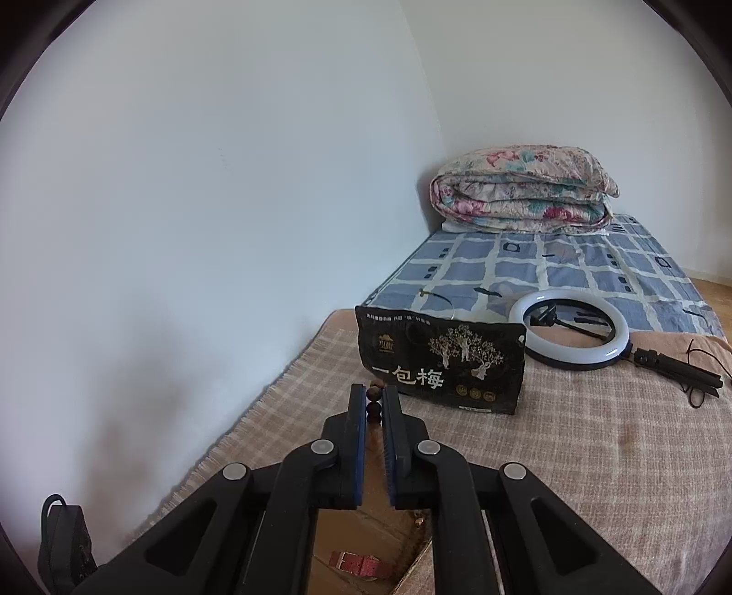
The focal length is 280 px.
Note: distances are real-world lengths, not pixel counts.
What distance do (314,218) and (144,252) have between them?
37.7 cm

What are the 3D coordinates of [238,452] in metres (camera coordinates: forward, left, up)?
(0.385, 0.210, -0.217)

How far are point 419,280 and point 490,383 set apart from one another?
511 millimetres

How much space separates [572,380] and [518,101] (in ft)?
4.487

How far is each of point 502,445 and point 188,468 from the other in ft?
1.647

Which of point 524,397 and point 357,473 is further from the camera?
point 524,397

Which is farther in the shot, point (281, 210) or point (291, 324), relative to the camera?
point (291, 324)

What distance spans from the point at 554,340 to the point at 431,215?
871 mm

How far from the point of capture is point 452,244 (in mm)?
981

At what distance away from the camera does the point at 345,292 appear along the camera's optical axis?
70.9 cm

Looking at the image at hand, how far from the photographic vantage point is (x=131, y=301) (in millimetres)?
296

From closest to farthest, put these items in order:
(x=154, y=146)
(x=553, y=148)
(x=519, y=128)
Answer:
(x=154, y=146)
(x=553, y=148)
(x=519, y=128)

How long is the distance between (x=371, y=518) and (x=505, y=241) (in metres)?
0.914

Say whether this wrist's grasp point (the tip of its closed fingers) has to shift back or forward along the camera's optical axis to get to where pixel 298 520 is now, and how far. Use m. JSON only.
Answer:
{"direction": "back", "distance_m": 0.081}

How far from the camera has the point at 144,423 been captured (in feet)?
1.024

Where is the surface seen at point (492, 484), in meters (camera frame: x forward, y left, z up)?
(0.062, -0.034, -0.045)

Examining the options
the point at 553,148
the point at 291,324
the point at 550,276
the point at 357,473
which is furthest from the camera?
the point at 553,148

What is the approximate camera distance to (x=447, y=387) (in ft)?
1.206

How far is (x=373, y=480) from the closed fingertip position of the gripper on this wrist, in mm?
223

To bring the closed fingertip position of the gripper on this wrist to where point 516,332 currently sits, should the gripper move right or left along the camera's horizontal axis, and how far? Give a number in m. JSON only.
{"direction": "right", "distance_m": 0.162}

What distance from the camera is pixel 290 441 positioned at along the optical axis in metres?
0.390

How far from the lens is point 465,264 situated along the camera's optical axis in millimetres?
803

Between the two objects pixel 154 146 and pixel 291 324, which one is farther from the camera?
pixel 291 324

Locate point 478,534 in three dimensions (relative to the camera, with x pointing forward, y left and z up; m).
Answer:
(0.042, -0.022, -0.044)

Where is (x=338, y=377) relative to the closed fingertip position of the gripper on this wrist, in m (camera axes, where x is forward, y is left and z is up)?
(0.368, 0.055, -0.069)

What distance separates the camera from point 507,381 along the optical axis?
0.308 meters

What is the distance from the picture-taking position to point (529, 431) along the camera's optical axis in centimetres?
30.4
